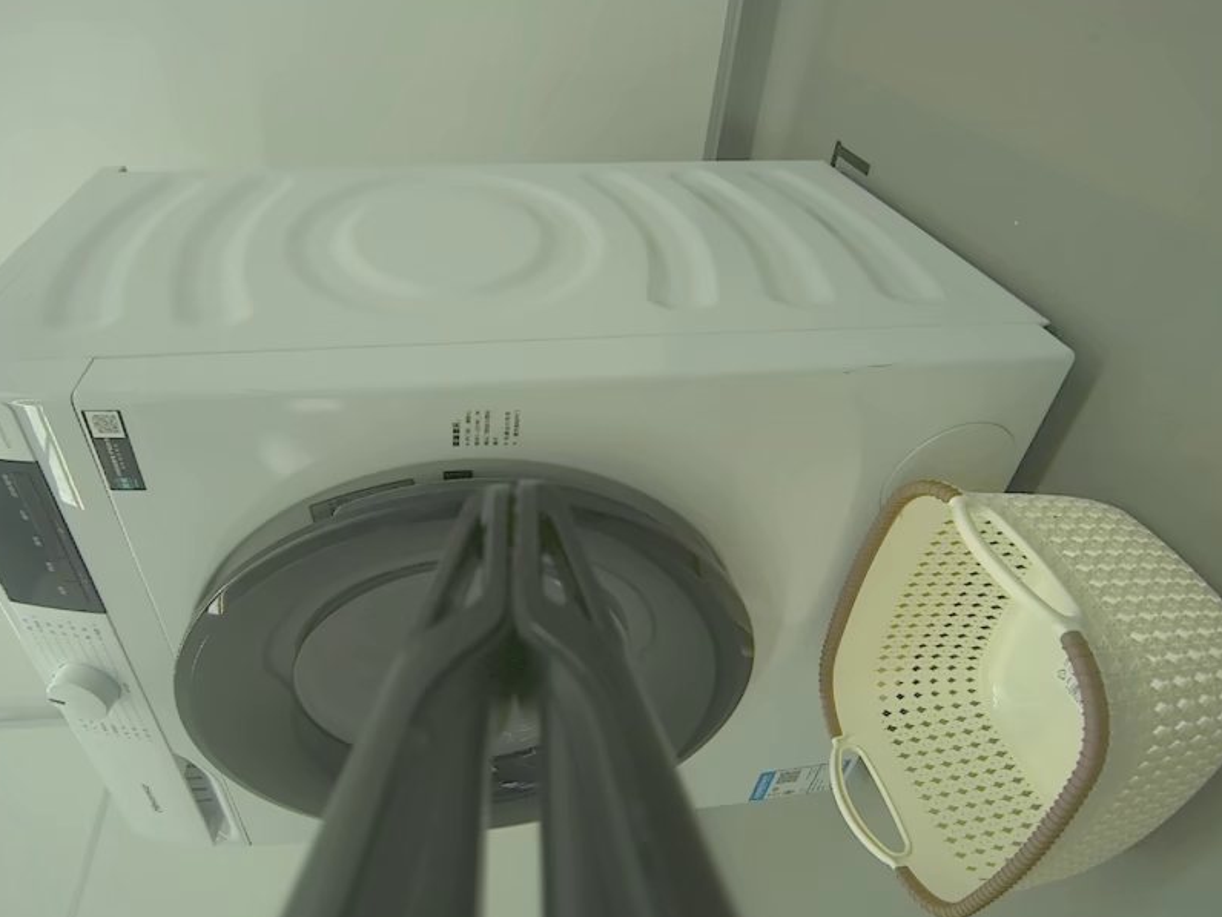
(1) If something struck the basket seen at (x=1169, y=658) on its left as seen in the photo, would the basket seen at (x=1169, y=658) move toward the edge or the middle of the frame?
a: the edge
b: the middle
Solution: a
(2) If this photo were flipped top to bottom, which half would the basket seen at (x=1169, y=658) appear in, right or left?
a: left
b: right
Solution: b
